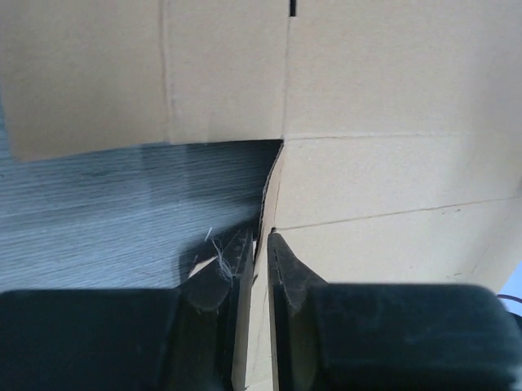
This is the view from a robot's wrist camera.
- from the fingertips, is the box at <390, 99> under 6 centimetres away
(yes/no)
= no
